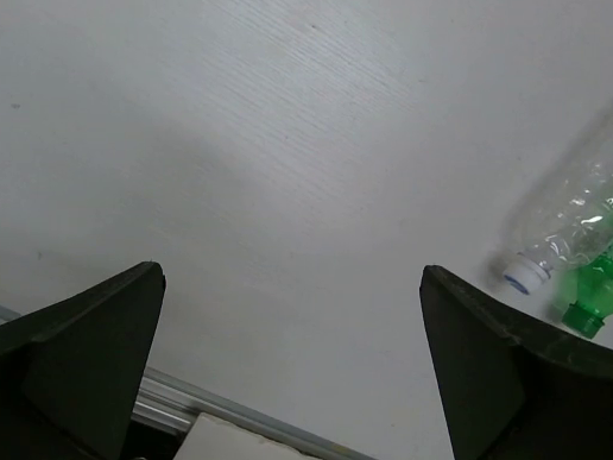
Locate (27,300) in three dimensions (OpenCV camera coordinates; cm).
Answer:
(-20.3, 5.1, 33.7)

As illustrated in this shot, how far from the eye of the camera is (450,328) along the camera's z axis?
120mm

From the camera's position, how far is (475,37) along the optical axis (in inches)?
14.86

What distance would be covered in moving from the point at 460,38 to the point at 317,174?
6.34 inches

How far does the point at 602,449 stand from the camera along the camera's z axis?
0.060 meters

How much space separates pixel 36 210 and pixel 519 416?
0.338 metres

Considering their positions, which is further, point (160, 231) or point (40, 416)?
point (160, 231)

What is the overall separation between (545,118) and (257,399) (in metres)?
0.350

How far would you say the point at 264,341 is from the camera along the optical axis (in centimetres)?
38.7

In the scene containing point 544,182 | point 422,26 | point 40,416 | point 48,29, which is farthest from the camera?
point 544,182

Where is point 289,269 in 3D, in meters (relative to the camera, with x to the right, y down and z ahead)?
(-0.014, 0.032, 0.379)

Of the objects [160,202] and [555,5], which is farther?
[555,5]

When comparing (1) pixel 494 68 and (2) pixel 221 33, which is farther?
(1) pixel 494 68

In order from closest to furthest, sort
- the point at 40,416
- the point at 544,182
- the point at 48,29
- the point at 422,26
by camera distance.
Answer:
the point at 40,416, the point at 48,29, the point at 422,26, the point at 544,182

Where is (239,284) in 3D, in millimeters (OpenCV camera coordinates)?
(-53, 43, 372)

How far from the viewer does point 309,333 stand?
395mm

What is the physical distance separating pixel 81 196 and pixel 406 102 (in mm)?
258

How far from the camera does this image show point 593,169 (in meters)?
0.425

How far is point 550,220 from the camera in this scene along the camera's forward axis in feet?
1.349

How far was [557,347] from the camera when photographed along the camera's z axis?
8.1 centimetres

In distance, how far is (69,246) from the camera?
1.104 ft

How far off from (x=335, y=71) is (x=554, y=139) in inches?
8.32

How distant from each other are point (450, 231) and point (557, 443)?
35.1 centimetres
